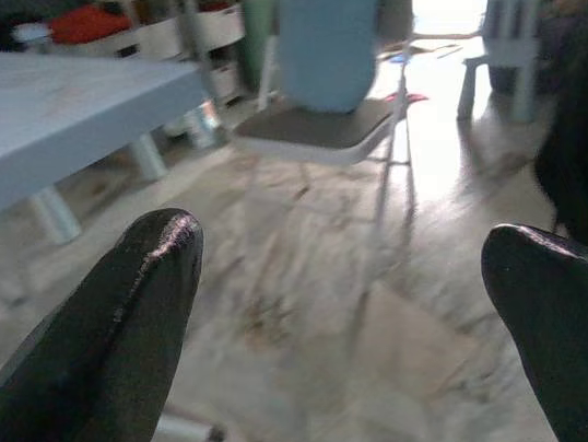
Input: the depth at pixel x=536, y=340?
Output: 81 mm
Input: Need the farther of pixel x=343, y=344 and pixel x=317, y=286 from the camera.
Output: pixel x=317, y=286
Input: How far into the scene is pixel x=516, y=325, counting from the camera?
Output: 89 mm
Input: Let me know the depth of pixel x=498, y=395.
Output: 895 mm
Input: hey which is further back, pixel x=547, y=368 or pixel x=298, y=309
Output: pixel x=298, y=309
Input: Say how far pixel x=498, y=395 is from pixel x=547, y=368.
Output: 956 mm
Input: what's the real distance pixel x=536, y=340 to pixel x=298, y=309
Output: 1096 mm
